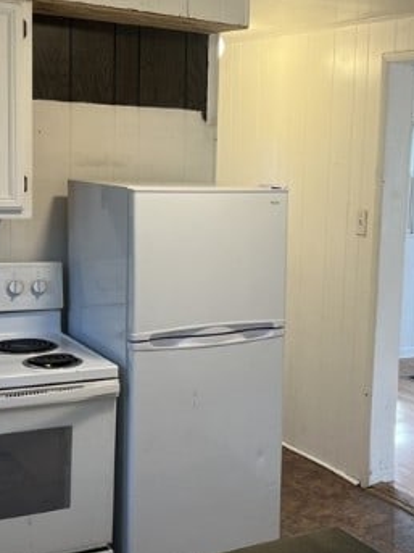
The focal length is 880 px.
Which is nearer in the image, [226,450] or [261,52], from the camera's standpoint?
[226,450]

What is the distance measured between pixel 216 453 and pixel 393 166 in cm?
172

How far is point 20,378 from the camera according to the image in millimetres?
2661

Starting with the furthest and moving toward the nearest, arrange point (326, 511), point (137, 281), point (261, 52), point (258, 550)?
point (261, 52)
point (326, 511)
point (137, 281)
point (258, 550)

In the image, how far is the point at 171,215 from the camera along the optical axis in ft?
9.21

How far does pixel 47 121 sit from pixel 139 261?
810mm

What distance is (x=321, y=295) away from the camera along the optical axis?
14.6 ft

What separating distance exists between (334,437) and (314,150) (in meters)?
1.45

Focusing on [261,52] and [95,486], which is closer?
[95,486]

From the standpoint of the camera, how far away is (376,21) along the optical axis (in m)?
3.96

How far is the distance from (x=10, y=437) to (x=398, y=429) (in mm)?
2932

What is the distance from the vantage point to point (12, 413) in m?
2.67

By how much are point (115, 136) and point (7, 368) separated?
1072mm

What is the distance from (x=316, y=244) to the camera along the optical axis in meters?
4.48

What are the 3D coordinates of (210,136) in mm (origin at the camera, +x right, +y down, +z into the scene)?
(15, -566, 3574)

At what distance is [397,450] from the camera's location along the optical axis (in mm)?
4715

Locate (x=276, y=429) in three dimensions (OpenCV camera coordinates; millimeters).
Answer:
(245, 537, 3111)

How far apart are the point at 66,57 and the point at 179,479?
61.7 inches

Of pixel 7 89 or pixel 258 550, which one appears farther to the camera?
pixel 7 89

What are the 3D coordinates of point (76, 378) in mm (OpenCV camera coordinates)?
(-391, 307, 2747)

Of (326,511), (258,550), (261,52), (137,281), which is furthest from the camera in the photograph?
(261,52)

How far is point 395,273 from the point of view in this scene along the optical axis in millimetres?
4132

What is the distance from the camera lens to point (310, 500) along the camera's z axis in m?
4.05
